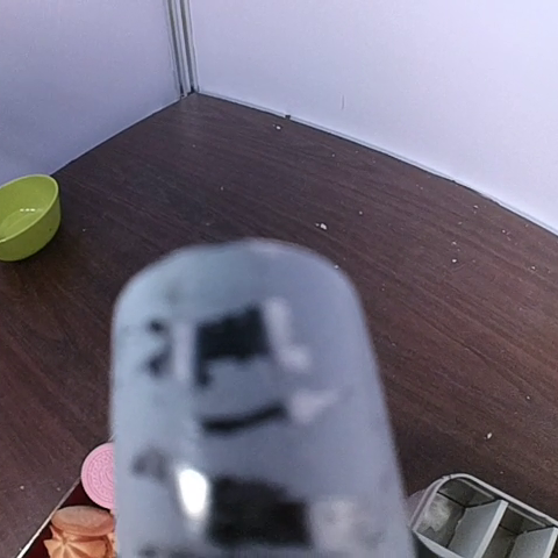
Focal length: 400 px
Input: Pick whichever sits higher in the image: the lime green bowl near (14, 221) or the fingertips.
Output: the lime green bowl near (14, 221)
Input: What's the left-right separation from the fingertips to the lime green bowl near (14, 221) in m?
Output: left by 0.300 m
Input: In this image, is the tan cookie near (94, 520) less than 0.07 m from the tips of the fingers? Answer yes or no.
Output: yes
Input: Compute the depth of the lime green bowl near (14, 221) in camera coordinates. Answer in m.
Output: 0.396 m
